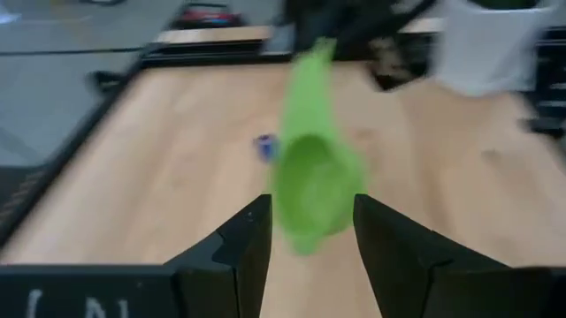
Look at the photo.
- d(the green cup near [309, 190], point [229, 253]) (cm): 8.7
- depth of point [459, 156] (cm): 39.4
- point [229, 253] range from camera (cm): 6.3
